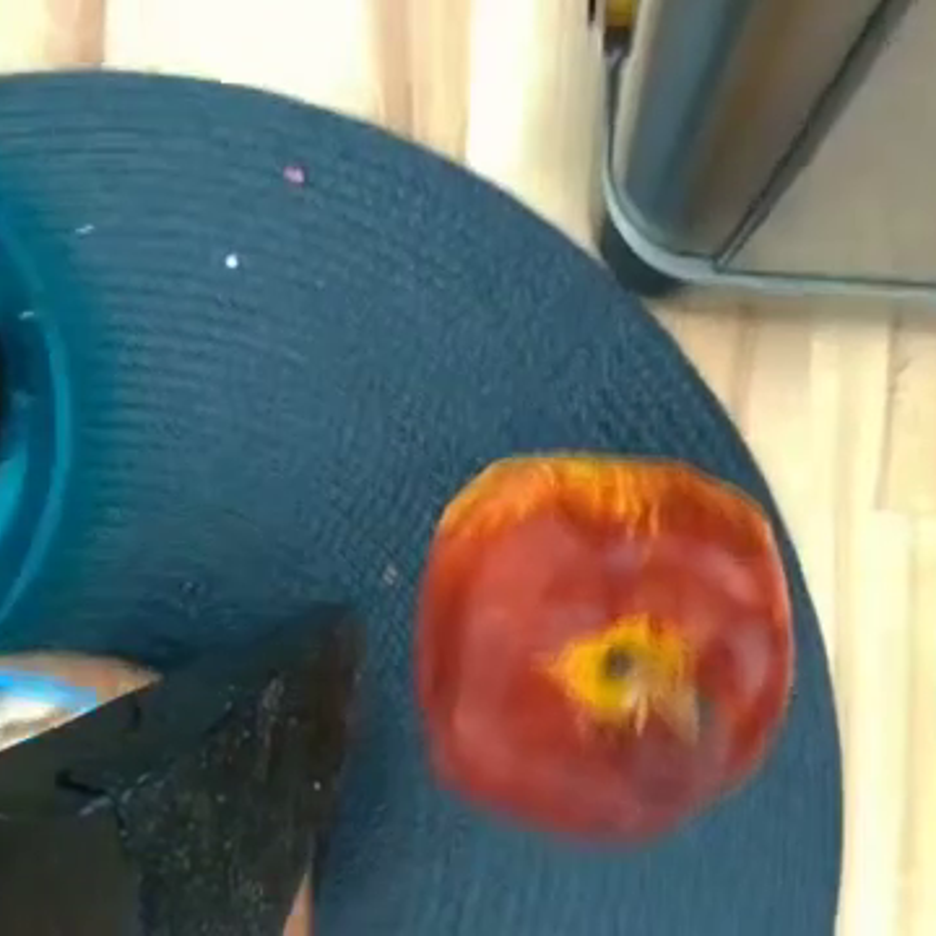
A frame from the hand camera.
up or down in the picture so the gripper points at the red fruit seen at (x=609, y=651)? For the fingers to point right at the red fruit seen at (x=609, y=651), the wrist-cam view says move down.
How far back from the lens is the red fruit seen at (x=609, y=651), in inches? The picture puts the red fruit seen at (x=609, y=651) at a depth of 5.7 in.
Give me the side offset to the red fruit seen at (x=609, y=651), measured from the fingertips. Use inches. The lateral move that lines the hand up with the red fruit seen at (x=609, y=651) is 0.3 in left.
